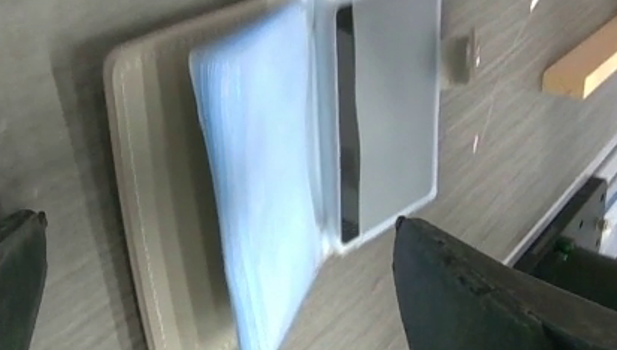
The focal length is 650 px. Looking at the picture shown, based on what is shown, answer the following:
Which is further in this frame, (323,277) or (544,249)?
(544,249)

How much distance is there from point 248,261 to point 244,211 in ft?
0.046

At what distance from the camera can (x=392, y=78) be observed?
226 millimetres

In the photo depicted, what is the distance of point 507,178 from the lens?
0.374 meters

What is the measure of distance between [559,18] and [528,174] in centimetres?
9.0

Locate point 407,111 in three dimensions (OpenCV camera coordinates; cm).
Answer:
(3.5, -2.3, 23.9)

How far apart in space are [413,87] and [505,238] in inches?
7.43

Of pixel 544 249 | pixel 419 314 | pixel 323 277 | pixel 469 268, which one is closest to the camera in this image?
pixel 469 268

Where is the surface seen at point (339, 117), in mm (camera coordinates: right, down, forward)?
(9, -19, 210)

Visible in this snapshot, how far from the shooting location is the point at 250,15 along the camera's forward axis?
6.86 inches

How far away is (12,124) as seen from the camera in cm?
13.8

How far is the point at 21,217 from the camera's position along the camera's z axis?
0.445ft

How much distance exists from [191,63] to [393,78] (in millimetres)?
101

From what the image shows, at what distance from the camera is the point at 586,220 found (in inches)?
18.96

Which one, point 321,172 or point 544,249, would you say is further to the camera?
point 544,249

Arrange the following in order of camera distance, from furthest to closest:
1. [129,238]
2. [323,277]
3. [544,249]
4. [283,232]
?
1. [544,249]
2. [323,277]
3. [283,232]
4. [129,238]

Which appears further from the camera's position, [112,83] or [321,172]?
[321,172]

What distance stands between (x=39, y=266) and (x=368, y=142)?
0.401ft

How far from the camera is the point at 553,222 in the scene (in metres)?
0.454

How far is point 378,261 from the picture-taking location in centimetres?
28.3

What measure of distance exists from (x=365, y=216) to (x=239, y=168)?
0.088m

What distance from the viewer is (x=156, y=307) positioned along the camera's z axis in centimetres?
17.3

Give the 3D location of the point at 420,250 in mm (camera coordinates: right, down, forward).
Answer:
(21, 15, 131)
